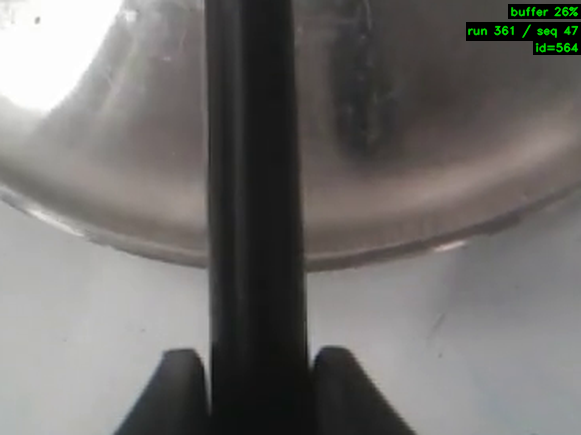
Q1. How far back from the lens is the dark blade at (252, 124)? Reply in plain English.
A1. The camera is 11.2 cm from the dark blade at (252, 124).

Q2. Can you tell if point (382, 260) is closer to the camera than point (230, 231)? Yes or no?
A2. no

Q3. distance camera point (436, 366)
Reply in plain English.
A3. I'd say 18.8 cm.

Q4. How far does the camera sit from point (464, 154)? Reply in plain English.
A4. Around 17.7 cm.

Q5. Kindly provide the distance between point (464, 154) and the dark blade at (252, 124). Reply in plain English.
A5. That's roughly 7.8 cm.

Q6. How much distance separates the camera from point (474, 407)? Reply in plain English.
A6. It's roughly 18.7 cm from the lens.

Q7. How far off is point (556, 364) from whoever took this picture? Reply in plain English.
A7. Its depth is about 18.2 cm.

